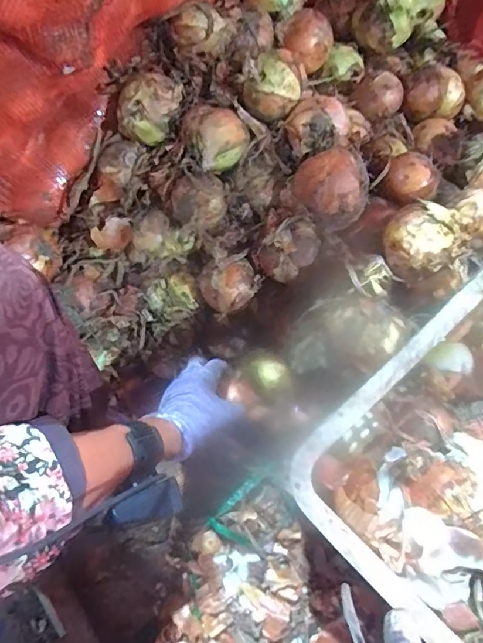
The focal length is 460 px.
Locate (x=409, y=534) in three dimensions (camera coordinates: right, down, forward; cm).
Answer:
(15.0, 19.1, 41.1)

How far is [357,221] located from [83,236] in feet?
1.135

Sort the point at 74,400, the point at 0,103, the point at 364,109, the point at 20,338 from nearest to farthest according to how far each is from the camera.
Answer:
the point at 20,338
the point at 74,400
the point at 0,103
the point at 364,109

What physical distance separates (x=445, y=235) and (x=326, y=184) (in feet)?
0.445

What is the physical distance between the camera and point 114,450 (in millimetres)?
399

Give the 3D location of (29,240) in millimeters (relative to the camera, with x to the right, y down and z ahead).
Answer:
(-245, -93, 529)

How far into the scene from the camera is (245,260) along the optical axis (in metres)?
0.561

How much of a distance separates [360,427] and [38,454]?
0.305 metres

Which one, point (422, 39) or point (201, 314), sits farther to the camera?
point (422, 39)

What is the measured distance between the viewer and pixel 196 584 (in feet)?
1.914

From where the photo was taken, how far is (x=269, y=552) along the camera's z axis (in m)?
0.584

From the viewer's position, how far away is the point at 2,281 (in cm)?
28.6

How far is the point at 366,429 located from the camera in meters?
0.467

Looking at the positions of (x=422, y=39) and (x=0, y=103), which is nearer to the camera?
(x=0, y=103)

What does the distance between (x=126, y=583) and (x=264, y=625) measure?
185mm

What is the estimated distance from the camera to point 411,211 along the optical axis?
495mm

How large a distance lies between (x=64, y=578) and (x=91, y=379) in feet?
0.917

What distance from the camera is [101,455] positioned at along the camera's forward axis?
0.386 meters

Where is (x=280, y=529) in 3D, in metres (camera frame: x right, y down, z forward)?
(0.050, 0.269, 0.594)

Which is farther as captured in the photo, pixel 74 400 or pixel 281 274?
pixel 281 274

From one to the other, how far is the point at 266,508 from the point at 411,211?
41.3 cm

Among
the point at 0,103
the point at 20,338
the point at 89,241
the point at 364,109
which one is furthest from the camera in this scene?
the point at 364,109

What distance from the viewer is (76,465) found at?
35.5 cm
